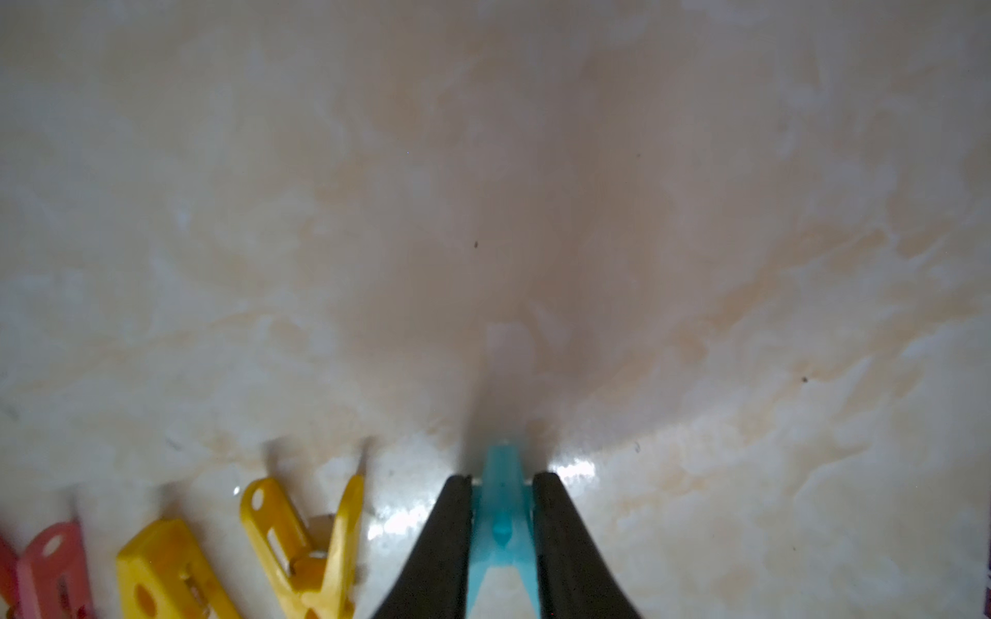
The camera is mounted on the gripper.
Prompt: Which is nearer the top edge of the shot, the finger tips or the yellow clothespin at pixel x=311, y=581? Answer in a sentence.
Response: The finger tips are nearer the top of the shot than the yellow clothespin at pixel x=311, y=581.

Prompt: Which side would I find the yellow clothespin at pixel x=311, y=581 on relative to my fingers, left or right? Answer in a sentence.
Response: Relative to the end effector, the yellow clothespin at pixel x=311, y=581 falls on the left.

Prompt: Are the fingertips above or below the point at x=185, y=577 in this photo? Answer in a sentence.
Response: In the photo, the fingertips are above the point at x=185, y=577.

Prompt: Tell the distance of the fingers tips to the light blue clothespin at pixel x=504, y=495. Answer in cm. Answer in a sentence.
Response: The light blue clothespin at pixel x=504, y=495 is located 1.3 centimetres from the end effector's fingertips.

